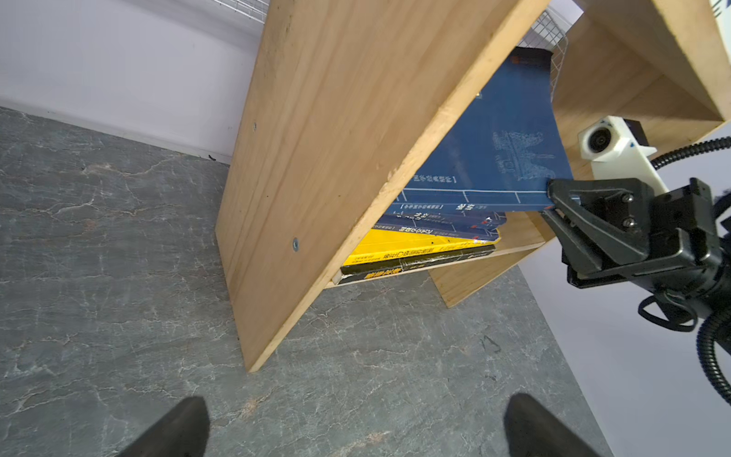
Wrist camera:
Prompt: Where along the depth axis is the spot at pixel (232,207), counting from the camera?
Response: 36.4 centimeters.

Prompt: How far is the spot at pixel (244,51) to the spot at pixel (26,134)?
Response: Around 30.1 centimeters, point to point.

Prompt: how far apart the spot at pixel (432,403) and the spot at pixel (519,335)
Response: Looks like 30.1 centimeters.

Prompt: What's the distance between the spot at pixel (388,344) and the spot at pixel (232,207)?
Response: The distance is about 30.0 centimeters.

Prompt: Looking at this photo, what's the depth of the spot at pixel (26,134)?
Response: Roughly 38.5 centimeters.

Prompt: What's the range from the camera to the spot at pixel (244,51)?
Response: Maybe 44.6 centimeters.

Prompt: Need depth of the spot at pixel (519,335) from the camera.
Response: Close to 66.2 centimeters.

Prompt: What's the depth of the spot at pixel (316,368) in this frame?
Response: 40.3 centimeters.

